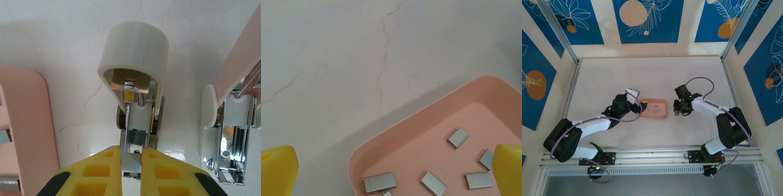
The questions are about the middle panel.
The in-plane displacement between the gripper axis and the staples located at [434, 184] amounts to 1.4 inches right and 3.9 inches down.
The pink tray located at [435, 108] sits 5.0 inches from the gripper's fingertips.
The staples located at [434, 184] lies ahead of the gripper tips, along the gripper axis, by 2.5 inches.
